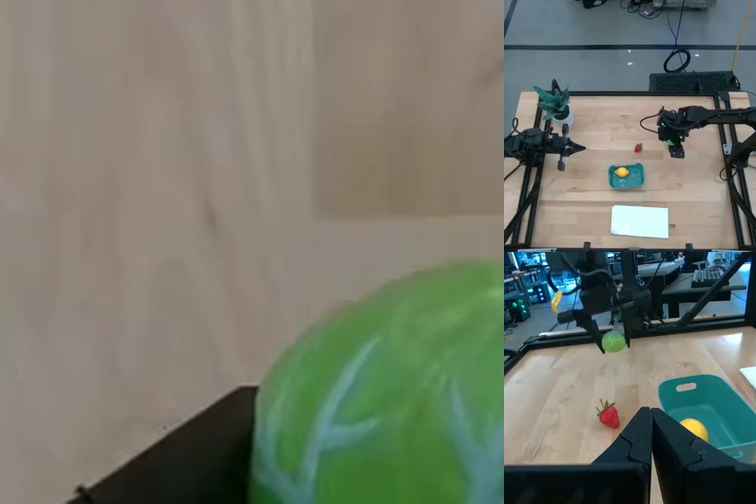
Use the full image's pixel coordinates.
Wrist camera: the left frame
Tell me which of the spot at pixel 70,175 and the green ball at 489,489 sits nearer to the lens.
the green ball at 489,489

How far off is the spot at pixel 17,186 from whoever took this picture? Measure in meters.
approximately 0.20 m

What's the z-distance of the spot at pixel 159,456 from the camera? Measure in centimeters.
approximately 8 cm

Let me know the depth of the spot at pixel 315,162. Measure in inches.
approximately 7 in

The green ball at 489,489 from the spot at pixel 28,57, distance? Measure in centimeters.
approximately 16 cm

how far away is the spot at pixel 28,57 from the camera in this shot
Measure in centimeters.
approximately 20 cm

